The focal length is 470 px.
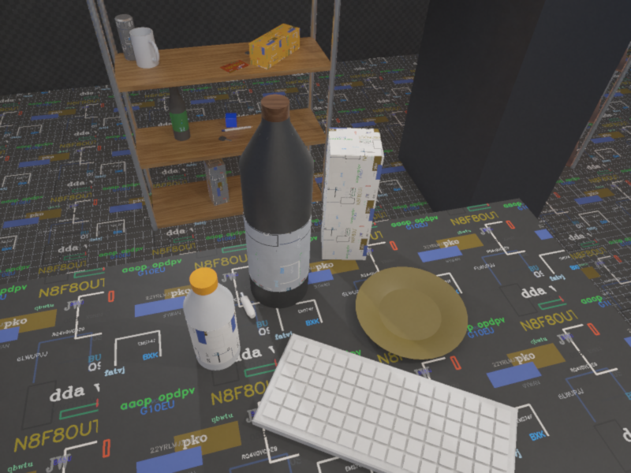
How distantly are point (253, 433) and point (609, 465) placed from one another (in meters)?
0.421

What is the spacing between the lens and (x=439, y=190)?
6.308ft

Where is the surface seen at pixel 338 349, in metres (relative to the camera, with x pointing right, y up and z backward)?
(0.031, -0.152, -0.628)

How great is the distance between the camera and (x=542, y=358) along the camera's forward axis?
25.48 inches

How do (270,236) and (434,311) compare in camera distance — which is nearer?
(270,236)

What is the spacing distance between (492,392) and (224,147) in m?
1.379

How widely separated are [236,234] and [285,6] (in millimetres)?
1501

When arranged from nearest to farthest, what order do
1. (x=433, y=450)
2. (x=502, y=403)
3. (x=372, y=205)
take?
(x=433, y=450)
(x=502, y=403)
(x=372, y=205)

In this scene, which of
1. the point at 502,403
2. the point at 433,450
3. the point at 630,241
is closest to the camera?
the point at 433,450

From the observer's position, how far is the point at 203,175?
6.961 ft

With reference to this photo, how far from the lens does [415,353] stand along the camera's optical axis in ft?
2.065

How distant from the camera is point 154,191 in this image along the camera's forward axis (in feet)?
6.590

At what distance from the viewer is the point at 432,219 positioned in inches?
32.86

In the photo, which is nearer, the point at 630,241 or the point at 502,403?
the point at 502,403

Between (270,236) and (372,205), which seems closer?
(270,236)

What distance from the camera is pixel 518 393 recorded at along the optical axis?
609 millimetres

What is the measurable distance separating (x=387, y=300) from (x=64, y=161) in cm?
197.3

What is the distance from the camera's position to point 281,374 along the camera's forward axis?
59.9 cm

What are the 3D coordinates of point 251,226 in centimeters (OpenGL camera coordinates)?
(-8.0, 1.2, -58.4)

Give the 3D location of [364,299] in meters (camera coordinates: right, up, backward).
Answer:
(0.071, -0.092, -0.690)

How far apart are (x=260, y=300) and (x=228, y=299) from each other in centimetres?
13.9

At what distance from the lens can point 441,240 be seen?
79.8cm

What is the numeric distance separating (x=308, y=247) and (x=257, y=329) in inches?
5.44
